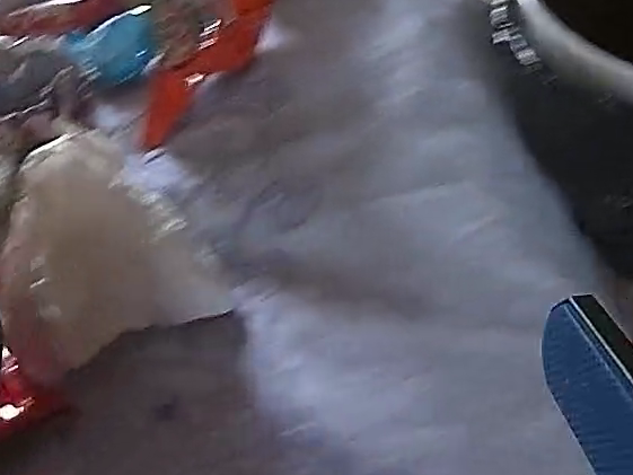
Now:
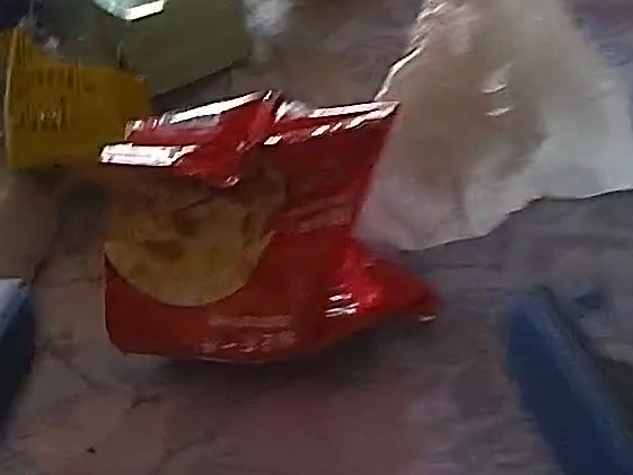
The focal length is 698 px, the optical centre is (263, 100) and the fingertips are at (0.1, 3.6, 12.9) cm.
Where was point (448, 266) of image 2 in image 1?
[79, 384]
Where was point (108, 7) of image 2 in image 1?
out of view
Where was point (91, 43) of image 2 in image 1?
out of view
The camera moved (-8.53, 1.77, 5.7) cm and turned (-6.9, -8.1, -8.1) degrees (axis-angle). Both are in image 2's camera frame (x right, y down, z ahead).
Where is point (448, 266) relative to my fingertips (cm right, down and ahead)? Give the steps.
Same point in image 1: (79, 384)
Lens distortion: too large to triangulate
Estimated depth ~ 16.3 cm
Right of the camera ~ 4.5 cm
Down from the camera ~ 4.1 cm
From the fingertips = (right, down, depth) - fingertips = (4.5, 4.1, 16.3) - (0.1, 3.6, 12.9) = (4.4, 0.5, 3.4) cm
Between the fingers? no
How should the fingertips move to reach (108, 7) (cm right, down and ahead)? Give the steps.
Same point in image 1: out of view, so can't triangulate
Estimated depth ~ 24.1 cm
Right of the camera ~ -5.5 cm
Down from the camera ~ -3.3 cm
From the fingertips = (right, down, depth) - fingertips = (-5.5, -3.3, 24.1) - (0.1, 3.6, 12.9) = (-5.6, -6.9, 11.2) cm
Between the fingers? no
